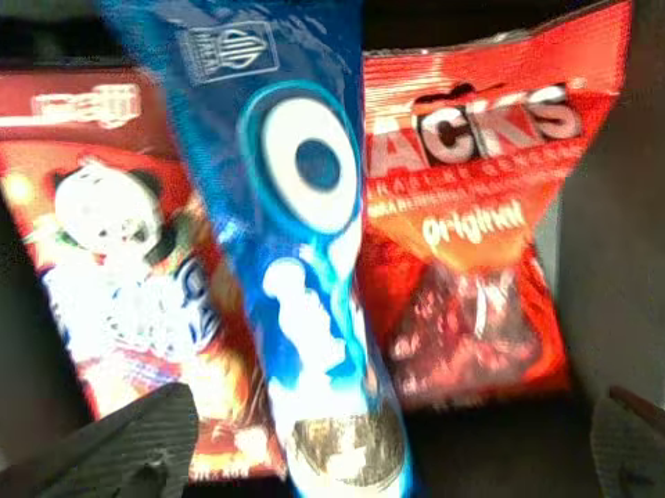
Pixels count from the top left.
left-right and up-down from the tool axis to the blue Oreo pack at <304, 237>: 1.8cm left, 3.1cm up
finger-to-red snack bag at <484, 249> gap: 6.0cm
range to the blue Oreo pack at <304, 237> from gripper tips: 4.1cm
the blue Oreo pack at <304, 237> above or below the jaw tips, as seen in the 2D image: above
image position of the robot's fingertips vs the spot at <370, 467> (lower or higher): higher
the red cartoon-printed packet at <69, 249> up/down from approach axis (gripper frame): 1.9cm up
